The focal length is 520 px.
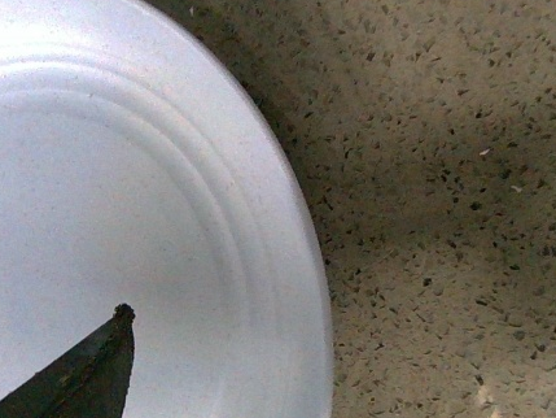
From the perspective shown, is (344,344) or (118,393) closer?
(118,393)

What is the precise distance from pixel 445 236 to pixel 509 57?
0.054 meters

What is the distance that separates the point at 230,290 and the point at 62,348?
0.062 metres

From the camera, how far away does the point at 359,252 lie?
0.150 metres

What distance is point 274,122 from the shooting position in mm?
157

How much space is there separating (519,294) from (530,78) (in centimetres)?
6.0

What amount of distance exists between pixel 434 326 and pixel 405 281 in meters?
0.015

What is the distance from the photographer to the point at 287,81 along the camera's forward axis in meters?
0.157

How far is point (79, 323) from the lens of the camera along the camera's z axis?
0.553 feet

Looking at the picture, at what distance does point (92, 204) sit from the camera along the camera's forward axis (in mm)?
169

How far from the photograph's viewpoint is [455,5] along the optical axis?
0.482 ft

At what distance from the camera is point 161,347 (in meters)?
0.160

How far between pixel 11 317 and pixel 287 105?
11.6 centimetres

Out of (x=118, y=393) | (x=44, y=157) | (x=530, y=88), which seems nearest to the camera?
(x=118, y=393)

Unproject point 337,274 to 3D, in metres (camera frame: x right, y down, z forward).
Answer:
(0.018, 0.019, 0.151)

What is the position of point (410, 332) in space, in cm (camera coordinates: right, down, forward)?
(3.8, 3.5, 14.6)

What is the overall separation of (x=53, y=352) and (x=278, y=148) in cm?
10.5

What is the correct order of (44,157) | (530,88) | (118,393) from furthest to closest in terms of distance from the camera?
(44,157)
(530,88)
(118,393)

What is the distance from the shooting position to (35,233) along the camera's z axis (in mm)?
175

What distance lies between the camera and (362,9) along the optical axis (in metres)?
0.153

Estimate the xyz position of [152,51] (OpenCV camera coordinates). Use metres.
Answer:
(-0.035, -0.044, 0.146)

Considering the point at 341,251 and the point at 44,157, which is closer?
the point at 341,251

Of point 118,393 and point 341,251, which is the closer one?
point 118,393
